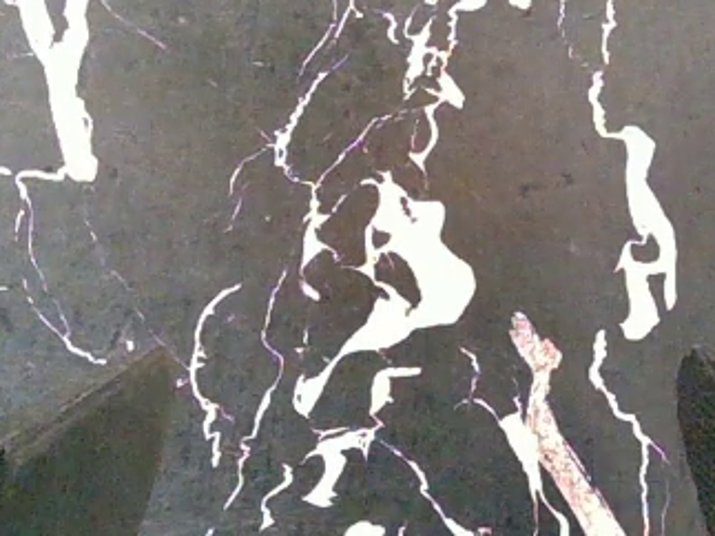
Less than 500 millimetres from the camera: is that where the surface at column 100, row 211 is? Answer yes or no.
Yes
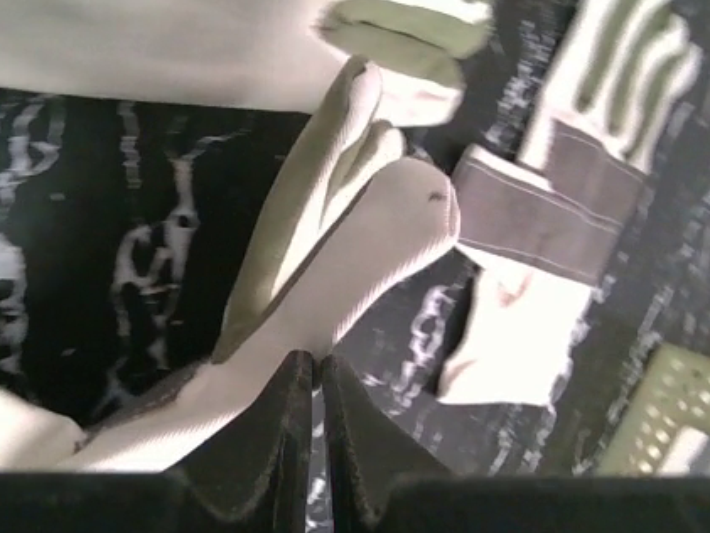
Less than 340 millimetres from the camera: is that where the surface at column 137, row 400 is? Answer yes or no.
Yes
